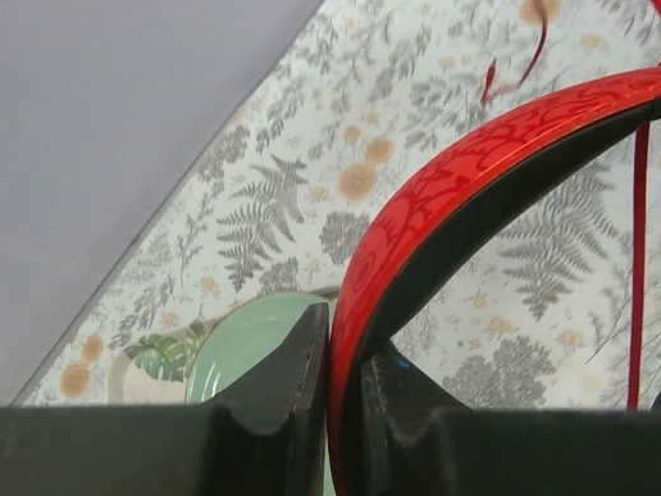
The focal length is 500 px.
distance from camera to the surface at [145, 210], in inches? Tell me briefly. Somewhere near 24 inches.
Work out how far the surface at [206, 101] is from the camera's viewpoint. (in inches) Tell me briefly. 23 inches, roughly.
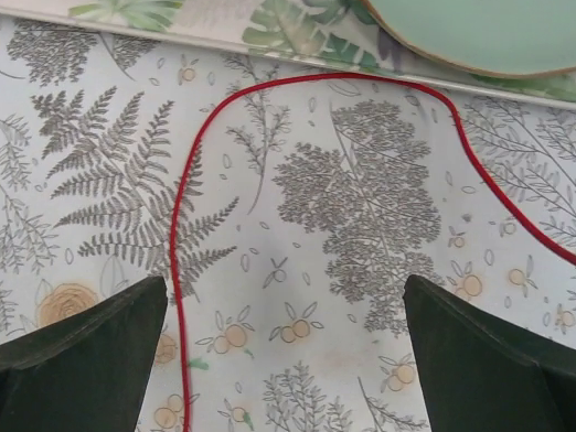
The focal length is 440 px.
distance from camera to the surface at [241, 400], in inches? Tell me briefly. Somewhere near 9 inches.
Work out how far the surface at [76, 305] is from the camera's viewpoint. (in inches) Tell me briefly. 10 inches, roughly.
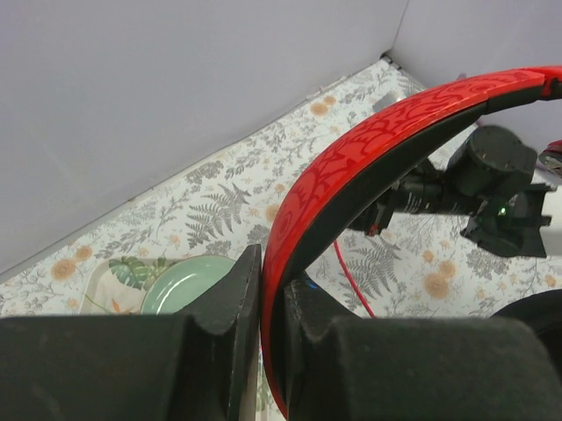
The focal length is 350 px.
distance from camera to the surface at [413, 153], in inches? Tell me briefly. Somewhere near 4 inches.
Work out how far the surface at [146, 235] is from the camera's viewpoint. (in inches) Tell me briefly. 25 inches, roughly.
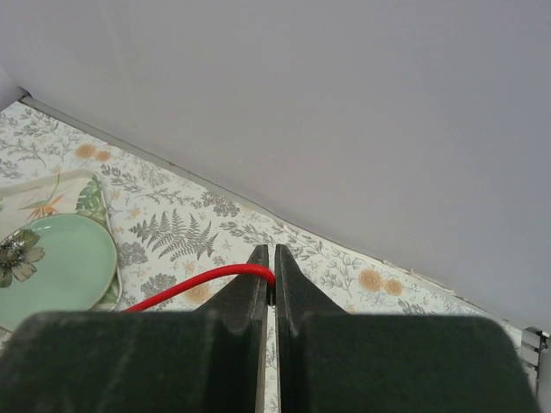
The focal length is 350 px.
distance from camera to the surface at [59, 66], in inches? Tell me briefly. Somewhere near 26 inches.
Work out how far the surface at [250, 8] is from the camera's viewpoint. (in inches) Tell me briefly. 15 inches, roughly.
